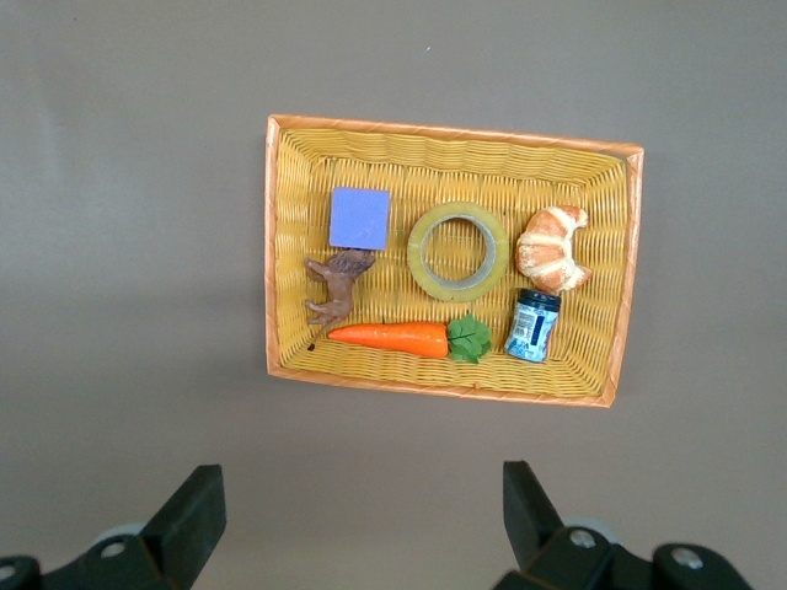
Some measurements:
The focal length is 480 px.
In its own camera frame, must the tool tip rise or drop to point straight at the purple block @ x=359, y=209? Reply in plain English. Looks like up.
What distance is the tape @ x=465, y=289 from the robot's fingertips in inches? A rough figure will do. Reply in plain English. Something like 15 inches.
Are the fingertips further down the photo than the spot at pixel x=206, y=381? Yes.
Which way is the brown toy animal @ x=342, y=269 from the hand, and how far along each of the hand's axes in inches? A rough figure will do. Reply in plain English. 2 inches left, 2 inches up and 15 inches forward, gripper frame.
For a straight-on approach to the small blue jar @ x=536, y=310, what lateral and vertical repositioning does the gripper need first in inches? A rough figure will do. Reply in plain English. Move the gripper 7 inches right and 0 inches up.
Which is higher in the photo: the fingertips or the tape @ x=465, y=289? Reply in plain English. In the photo, the tape @ x=465, y=289 appears higher than the fingertips.
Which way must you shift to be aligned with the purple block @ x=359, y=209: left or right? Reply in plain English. The answer is left.
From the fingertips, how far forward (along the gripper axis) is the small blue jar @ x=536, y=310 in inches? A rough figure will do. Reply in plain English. Around 15 inches to go.
